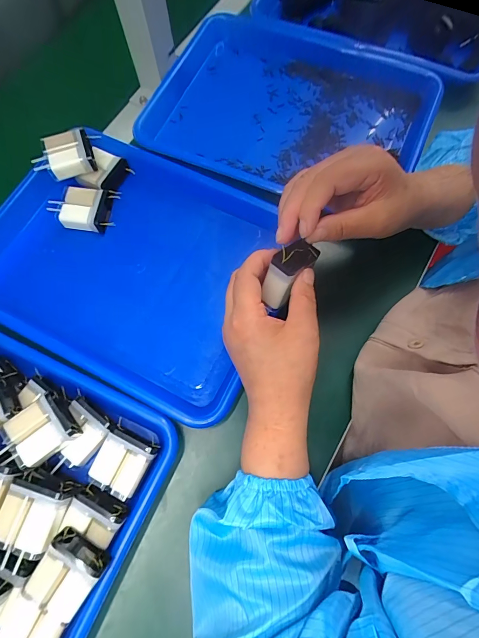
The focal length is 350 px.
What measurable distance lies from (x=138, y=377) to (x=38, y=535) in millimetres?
149

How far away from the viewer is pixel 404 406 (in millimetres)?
276

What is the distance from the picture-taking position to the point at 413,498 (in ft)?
0.791

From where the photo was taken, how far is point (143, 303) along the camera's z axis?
395 mm

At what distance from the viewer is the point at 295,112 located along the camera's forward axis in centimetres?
46.2

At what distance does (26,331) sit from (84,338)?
0.183 feet

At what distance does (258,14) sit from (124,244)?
38.3 centimetres

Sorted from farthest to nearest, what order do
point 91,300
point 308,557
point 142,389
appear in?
point 91,300 → point 142,389 → point 308,557

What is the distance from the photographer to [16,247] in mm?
389

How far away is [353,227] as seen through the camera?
27.6 cm

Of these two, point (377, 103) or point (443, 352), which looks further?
point (377, 103)

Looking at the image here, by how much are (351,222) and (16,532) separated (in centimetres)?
35.9

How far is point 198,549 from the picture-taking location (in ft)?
0.917

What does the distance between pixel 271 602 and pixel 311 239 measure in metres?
0.260

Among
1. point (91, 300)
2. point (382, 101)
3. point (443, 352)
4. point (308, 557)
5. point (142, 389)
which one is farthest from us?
point (382, 101)

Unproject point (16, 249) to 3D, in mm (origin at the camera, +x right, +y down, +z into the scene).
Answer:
(-246, -76, 388)

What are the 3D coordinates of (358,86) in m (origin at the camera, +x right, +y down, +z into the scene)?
(0.155, -0.303, 0.465)

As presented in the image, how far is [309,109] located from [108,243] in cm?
31.1

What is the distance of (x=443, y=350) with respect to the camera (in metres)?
0.286

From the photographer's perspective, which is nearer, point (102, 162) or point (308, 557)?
point (308, 557)

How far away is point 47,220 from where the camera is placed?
40.8cm

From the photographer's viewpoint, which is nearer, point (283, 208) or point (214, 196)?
point (283, 208)

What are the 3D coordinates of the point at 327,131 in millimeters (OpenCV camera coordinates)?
(112, -238, 451)
